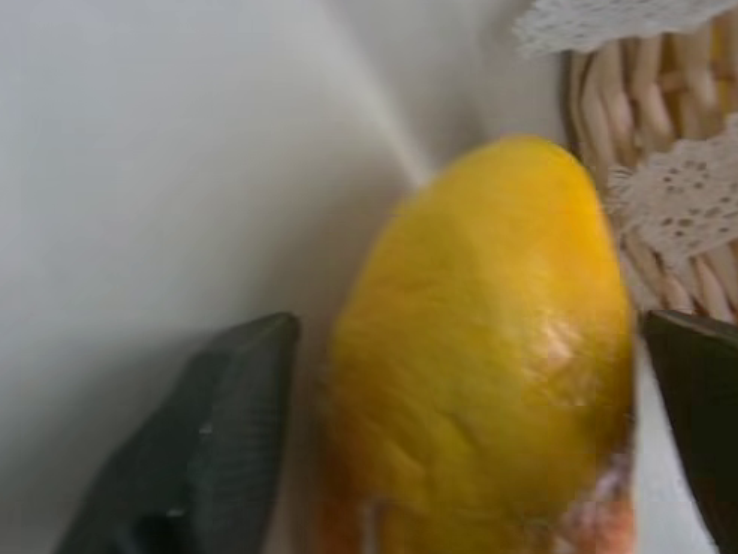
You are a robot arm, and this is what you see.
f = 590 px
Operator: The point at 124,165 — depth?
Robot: 9.3 centimeters.
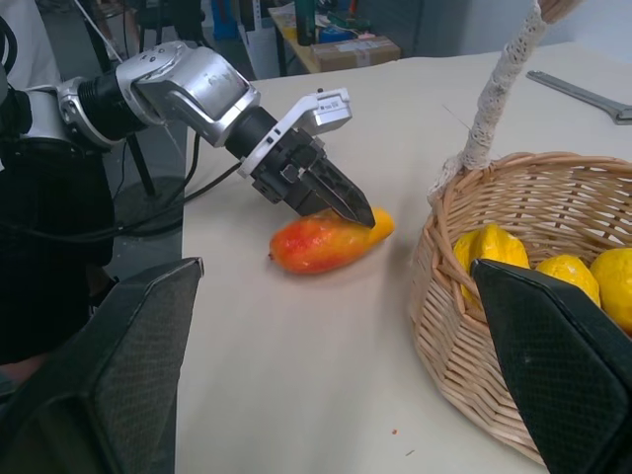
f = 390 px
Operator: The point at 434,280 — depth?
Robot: 23.2 centimeters.
